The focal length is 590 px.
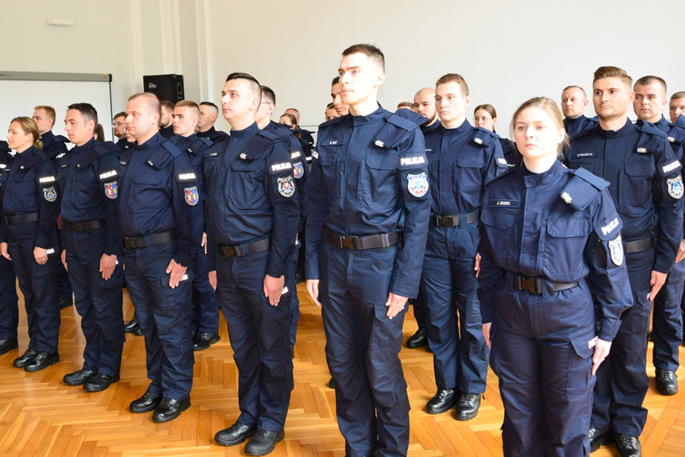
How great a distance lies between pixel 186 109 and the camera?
437cm

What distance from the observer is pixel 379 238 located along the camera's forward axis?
2.24 meters

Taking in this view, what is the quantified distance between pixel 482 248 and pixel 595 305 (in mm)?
421

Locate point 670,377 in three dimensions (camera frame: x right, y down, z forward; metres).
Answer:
(1.80, 0.82, 3.22)

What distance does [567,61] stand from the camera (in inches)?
240

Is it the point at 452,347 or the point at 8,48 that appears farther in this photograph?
the point at 8,48

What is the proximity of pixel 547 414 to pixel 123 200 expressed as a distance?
222cm

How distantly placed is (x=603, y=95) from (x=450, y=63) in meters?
4.59

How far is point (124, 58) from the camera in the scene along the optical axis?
9.42 meters

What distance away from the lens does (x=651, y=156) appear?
8.29ft

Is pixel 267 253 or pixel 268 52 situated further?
pixel 268 52

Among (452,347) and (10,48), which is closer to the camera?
(452,347)

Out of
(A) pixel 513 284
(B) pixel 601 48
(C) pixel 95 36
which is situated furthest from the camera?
(C) pixel 95 36

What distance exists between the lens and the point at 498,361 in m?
2.01

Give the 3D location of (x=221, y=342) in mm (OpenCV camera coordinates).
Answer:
(-863, 812, 4191)

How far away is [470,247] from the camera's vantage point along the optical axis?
291 cm

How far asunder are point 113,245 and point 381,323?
177 centimetres

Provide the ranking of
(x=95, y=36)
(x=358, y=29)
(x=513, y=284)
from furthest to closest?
(x=95, y=36) → (x=358, y=29) → (x=513, y=284)

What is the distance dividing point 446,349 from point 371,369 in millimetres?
836

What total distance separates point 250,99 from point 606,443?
2.24 m

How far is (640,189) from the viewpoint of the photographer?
2.55 meters

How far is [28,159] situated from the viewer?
3.83 metres

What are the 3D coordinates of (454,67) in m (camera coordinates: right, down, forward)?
(1.32, -1.89, 6.91)
